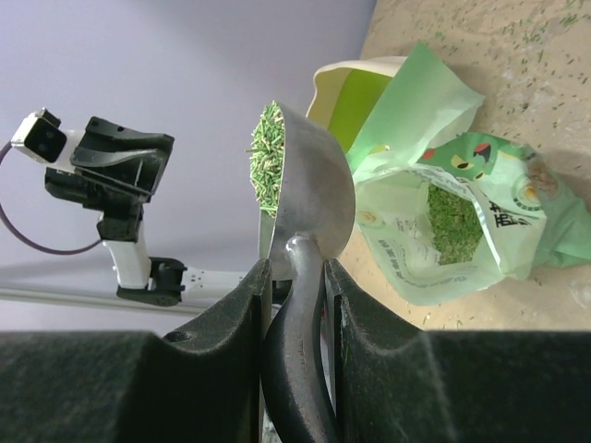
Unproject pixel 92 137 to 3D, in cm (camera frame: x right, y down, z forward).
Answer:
(-25.5, -10.9, 43.9)

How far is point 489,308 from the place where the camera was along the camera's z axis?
458mm

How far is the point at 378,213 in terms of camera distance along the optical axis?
443mm

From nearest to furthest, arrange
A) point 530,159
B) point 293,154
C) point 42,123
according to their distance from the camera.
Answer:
point 293,154 < point 530,159 < point 42,123

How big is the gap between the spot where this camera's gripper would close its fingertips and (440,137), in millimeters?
243

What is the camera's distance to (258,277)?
0.119 meters

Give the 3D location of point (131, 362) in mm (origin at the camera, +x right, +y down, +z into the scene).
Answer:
(-16, 13, 34)

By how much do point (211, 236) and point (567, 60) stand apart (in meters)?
0.910

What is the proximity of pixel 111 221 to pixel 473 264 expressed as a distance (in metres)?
0.508

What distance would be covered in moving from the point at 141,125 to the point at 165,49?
0.641 feet

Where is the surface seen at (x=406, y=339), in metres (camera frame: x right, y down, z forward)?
(0.020, 0.022, 0.070)

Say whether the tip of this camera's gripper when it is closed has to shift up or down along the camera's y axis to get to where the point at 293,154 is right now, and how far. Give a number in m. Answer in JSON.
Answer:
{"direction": "up", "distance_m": 0.046}

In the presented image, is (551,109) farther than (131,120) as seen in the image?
No

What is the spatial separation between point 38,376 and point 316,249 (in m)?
0.115

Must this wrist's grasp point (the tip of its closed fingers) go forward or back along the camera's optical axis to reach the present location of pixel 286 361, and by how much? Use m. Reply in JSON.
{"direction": "back", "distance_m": 0.057}

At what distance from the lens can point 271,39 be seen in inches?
36.83

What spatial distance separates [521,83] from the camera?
47.1cm

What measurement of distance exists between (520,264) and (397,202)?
191mm

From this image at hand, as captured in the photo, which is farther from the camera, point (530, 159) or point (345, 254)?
point (345, 254)

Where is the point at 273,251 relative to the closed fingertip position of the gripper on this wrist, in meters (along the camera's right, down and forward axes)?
(-0.010, -0.005, 0.001)

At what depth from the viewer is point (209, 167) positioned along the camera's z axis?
1007mm

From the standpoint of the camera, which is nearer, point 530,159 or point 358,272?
point 530,159

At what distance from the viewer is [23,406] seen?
0.031 meters

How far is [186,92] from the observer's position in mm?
924

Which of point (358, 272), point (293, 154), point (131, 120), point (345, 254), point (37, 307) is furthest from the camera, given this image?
point (37, 307)

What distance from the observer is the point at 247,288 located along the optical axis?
108 mm

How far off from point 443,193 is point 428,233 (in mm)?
58
